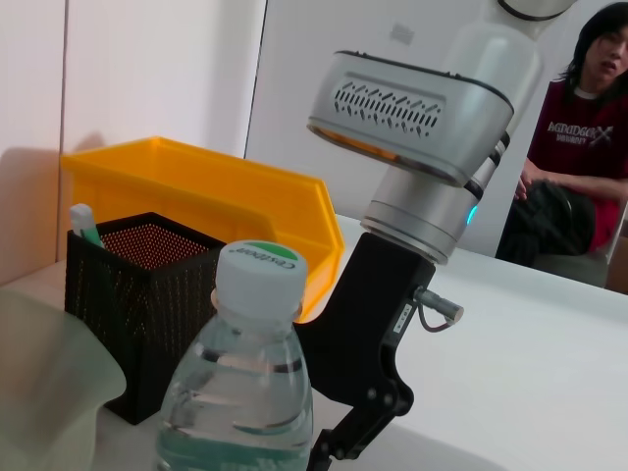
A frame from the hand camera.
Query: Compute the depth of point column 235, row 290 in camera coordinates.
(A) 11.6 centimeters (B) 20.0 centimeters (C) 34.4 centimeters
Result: (B)
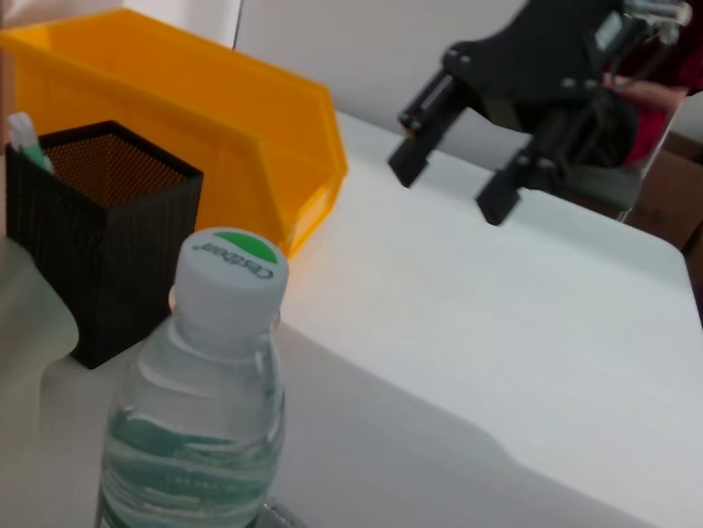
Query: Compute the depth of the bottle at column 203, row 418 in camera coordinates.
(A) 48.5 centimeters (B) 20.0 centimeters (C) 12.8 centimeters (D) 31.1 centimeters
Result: (B)
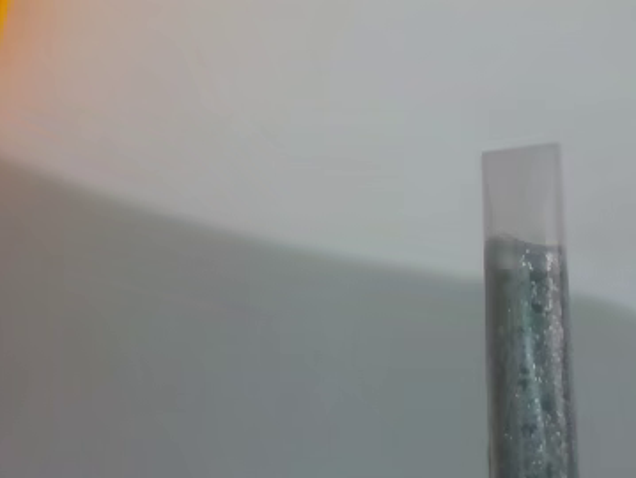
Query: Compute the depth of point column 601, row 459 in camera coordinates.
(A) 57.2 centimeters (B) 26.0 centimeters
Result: (B)
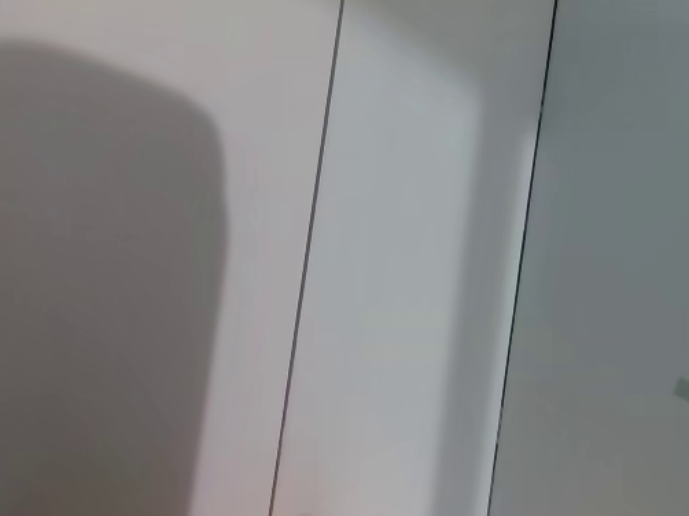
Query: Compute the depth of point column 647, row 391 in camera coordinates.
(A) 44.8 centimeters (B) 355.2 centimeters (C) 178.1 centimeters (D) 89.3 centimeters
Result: (D)
